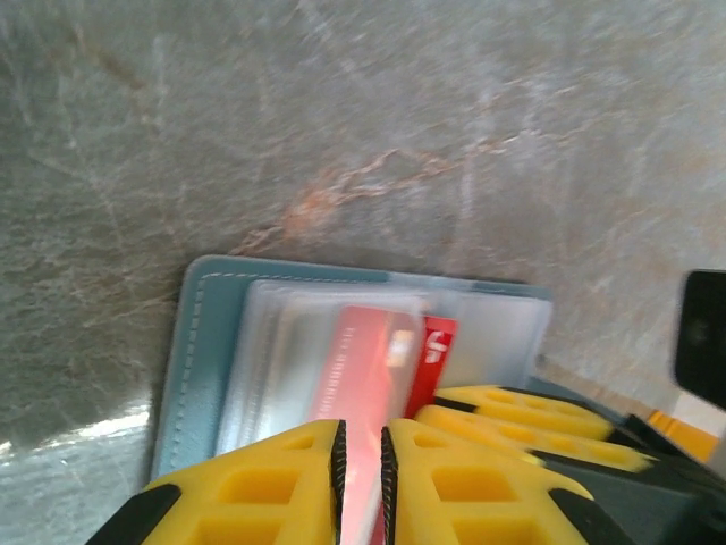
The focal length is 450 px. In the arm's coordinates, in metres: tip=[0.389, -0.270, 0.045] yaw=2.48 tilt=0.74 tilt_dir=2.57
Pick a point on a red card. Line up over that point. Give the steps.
Red card: pixel (438, 346)
Spot straight below the gripper: (295, 385)
Error right in the picture ≈ 0.047 m
Error up in the picture ≈ -0.005 m, ignoring height (the point only appears above the landing spot because of the viewpoint)
Picture right, in the arm's axes = (cos(yaw), sin(yaw)) = (cos(2.48), sin(2.48)) = (-0.789, 0.614)
Picture up, in the arm's axes = (-sin(yaw), cos(yaw)) = (-0.614, -0.789)
Move = error right × picture right + error up × picture up = 0.047 × (-0.789, 0.614) + (-0.005) × (-0.614, -0.789) = (-0.034, 0.033) m
Target = tip + move = (0.389, -0.270) + (-0.034, 0.033) = (0.355, -0.237) m
Distance to move = √((-0.034)² + 0.033²) = 0.047 m
Lined up already (within 0.02 m)? 0.047 ≥ 0.02, so no
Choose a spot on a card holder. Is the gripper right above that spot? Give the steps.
Card holder: pixel (195, 363)
Spot straight below the gripper: (295, 385)
Error right in the picture ≈ -0.020 m
Error up in the picture ≈ 0.013 m
Picture right, in the arm's axes = (cos(yaw), sin(yaw)) = (cos(2.48), sin(2.48)) = (-0.789, 0.614)
Picture up, in the arm's axes = (-sin(yaw), cos(yaw)) = (-0.614, -0.789)
Move = error right × picture right + error up × picture up = -0.020 × (-0.789, 0.614) + 0.013 × (-0.614, -0.789) = (0.008, -0.023) m
Target = tip + move = (0.389, -0.270) + (0.008, -0.023) = (0.397, -0.293) m
Distance to move = √(0.008² + (-0.023)²) = 0.024 m
Lined up (within 0.02 m)? 0.024 ≥ 0.02, so no
